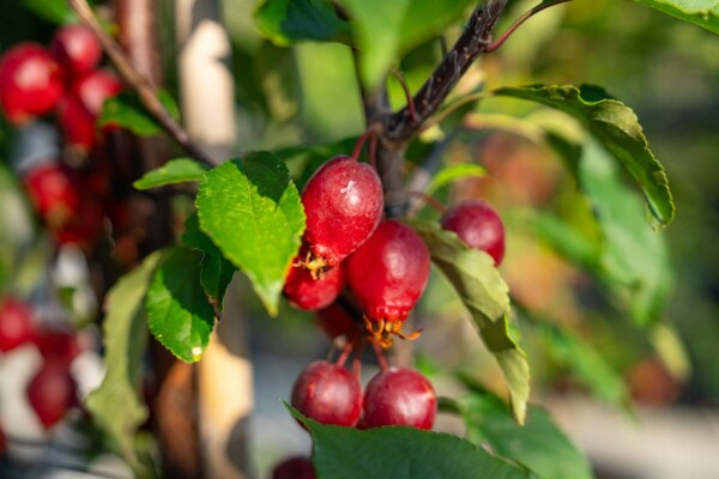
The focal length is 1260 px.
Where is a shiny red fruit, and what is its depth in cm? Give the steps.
Pixel: (342, 207)
Opposite edges: (326, 264), (354, 159)
Apparent span = √((354 - 326)² + (264 - 159)²) = 109 px
Physical span ≈ 2.8 cm
Depth = focal length · physical span / apparent span = 1260 · 2.8 / 109 = 32.4 cm
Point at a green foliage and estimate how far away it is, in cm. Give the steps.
Pixel: (481, 304)
Opposite edges: (435, 223), (524, 417)
Apparent span = √((524 - 435)² + (417 - 223)²) = 213 px
Physical span ≈ 5.9 cm
Depth = focal length · physical span / apparent span = 1260 · 5.9 / 213 = 34.9 cm
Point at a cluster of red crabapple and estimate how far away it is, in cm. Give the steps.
Pixel: (373, 287)
Opposite edges: (308, 477), (373, 168)
Apparent span = √((373 - 308)² + (477 - 168)²) = 316 px
Physical span ≈ 8.6 cm
Depth = focal length · physical span / apparent span = 1260 · 8.6 / 316 = 34.3 cm
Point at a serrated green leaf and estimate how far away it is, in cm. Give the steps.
Pixel: (124, 362)
Opposite edges: (116, 450), (147, 256)
Apparent span = √((147 - 116)² + (450 - 256)²) = 196 px
Physical span ≈ 6.2 cm
Depth = focal length · physical span / apparent span = 1260 · 6.2 / 196 = 39.9 cm
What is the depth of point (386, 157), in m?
0.358
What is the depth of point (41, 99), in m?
0.472
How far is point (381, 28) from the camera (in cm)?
23.8
